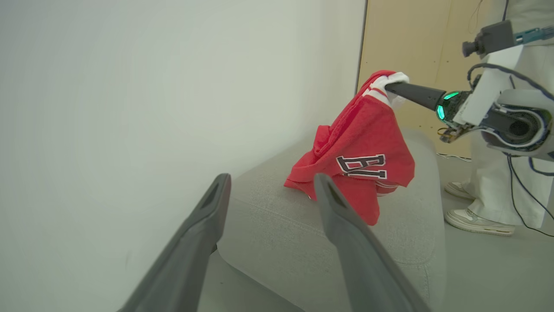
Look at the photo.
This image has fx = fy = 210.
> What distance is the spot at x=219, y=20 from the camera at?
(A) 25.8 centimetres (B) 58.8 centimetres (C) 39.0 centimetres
B
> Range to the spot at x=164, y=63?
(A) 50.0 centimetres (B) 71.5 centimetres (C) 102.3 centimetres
A
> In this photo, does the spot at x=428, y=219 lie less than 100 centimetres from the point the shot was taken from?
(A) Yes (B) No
A
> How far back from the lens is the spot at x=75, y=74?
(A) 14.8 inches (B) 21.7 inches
A
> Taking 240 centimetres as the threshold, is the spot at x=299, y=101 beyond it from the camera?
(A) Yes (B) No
B
